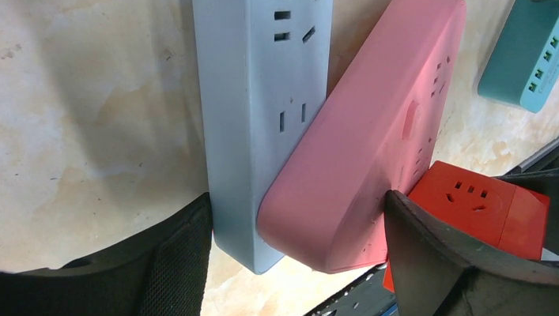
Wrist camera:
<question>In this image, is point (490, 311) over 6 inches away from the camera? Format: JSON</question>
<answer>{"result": false}</answer>
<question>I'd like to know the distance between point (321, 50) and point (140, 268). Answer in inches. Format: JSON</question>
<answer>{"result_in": 3.5}</answer>
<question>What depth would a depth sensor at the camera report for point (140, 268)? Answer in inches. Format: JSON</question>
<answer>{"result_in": 3.0}</answer>
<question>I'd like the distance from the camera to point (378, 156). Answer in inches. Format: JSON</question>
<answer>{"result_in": 4.6}</answer>
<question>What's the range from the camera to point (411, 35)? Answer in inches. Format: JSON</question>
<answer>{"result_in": 5.3}</answer>
